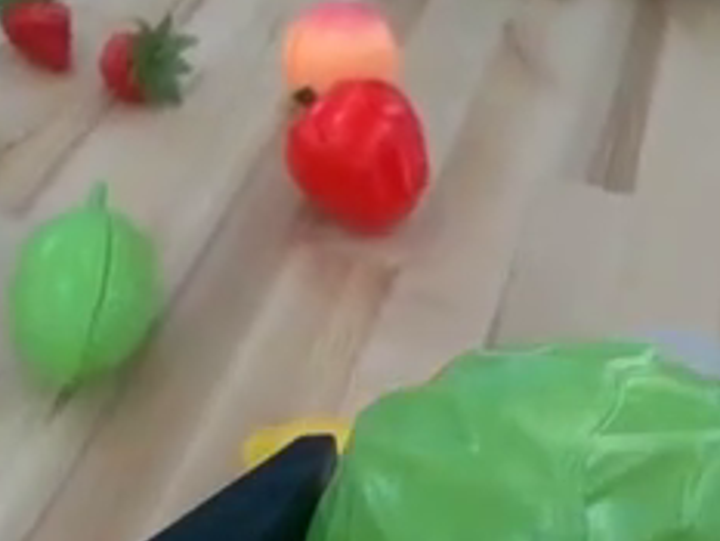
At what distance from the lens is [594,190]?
0.455m

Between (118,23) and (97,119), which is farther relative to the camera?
(118,23)

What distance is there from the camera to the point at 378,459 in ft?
0.265

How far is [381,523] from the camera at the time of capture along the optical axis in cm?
7.7

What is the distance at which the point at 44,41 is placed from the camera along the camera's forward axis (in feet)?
1.613

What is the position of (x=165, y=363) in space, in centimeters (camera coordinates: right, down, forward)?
(-7.0, 3.4, 37.7)

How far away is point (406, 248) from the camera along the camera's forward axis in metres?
0.424

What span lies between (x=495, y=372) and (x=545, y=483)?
1.3 cm

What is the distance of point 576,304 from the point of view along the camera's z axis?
0.404 metres

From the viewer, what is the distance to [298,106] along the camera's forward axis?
0.484 meters

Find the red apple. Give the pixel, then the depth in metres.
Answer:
[363,153], 0.401 metres

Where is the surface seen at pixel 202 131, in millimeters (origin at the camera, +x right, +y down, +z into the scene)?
(-71, -64, 474)

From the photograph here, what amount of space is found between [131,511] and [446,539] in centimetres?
27.9

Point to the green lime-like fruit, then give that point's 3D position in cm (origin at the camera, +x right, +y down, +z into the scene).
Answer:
(84, 292), at (-9.1, 0.8, 34.6)

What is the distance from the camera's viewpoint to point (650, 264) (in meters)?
0.423

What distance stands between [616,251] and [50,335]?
0.231 metres

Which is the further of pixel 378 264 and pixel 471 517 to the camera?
pixel 378 264

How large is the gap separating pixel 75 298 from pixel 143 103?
0.542 ft

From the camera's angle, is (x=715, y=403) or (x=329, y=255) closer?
(x=715, y=403)
